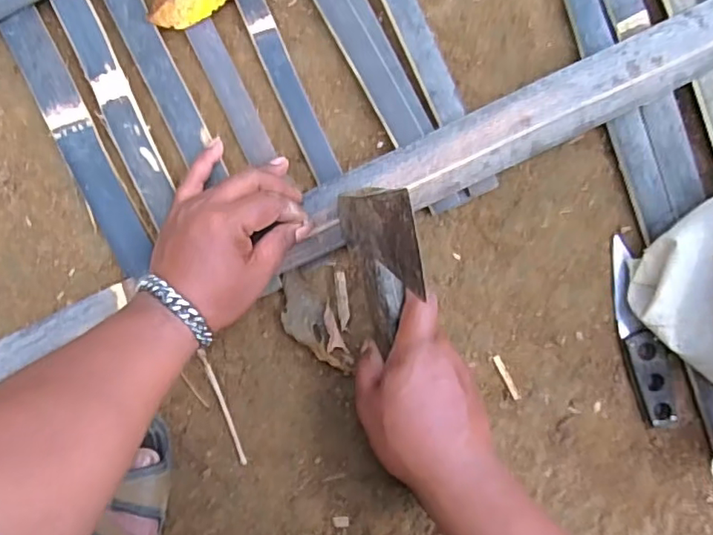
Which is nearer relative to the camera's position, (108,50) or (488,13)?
(108,50)

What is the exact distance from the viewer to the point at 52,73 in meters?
0.408

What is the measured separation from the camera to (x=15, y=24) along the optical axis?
397 mm

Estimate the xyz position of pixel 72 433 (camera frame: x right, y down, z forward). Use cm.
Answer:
(-13.7, 8.0, 25.9)

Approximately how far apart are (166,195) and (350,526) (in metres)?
0.312

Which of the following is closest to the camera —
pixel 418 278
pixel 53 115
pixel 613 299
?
pixel 418 278

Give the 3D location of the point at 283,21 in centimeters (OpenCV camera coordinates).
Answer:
(-6.1, -19.8, 45.6)

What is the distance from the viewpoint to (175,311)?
0.373 m

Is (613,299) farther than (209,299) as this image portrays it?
Yes

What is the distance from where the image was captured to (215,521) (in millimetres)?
484

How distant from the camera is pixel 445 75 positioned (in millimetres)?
469

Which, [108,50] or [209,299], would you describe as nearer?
[209,299]

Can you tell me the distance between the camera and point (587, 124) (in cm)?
48.4

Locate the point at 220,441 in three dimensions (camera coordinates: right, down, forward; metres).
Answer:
(-0.118, 0.147, 0.479)

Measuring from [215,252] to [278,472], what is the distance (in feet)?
0.705

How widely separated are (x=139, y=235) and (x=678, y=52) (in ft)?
1.414

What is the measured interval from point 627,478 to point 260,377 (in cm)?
31.2

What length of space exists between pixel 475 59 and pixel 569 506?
37.0 centimetres

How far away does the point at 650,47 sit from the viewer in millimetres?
482

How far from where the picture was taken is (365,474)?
1.630 feet

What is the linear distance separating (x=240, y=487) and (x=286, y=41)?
0.371 m

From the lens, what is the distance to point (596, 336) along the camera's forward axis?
52.1cm

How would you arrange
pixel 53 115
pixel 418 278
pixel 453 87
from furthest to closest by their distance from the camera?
pixel 453 87
pixel 53 115
pixel 418 278
